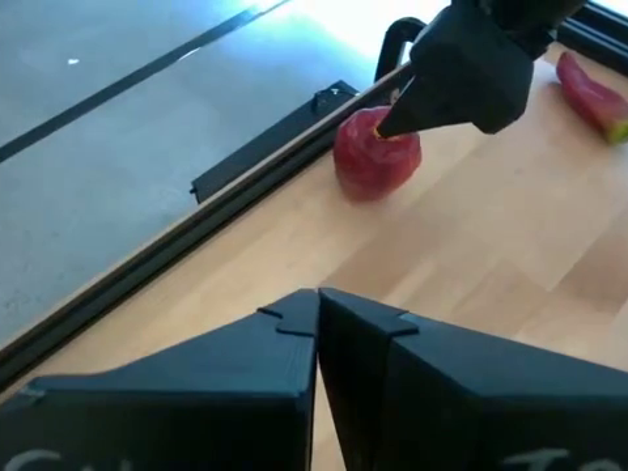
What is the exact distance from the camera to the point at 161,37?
1857 mm

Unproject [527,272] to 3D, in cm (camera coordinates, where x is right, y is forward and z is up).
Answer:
(19.0, 39.5, -3.3)

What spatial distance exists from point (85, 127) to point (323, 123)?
144.4 centimetres

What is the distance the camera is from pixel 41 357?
1.071ft

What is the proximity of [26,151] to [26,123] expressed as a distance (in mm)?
147

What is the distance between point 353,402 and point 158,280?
12.76 inches

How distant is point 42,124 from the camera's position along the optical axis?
1.55 meters

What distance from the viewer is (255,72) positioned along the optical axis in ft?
5.81

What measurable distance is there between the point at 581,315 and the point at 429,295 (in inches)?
4.99

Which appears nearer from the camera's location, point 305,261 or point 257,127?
point 305,261

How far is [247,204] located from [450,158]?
0.22m

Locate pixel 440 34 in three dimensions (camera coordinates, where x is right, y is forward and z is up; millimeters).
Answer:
(60, 208, 96)

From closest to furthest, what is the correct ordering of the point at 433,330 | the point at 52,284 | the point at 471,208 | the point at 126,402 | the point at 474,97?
the point at 126,402, the point at 433,330, the point at 474,97, the point at 471,208, the point at 52,284

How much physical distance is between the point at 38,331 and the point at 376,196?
31.4cm

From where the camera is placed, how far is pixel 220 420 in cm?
3.8

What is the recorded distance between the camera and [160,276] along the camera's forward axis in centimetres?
37.1

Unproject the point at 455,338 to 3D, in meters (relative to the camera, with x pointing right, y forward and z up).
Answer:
(0.021, 0.064, -0.015)

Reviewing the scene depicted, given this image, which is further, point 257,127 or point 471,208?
point 257,127

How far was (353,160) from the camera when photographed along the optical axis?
0.36m

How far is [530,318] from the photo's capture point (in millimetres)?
372

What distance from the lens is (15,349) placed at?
0.32m

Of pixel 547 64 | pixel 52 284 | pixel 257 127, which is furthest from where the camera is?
pixel 257 127

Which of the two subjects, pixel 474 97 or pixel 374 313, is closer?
pixel 374 313
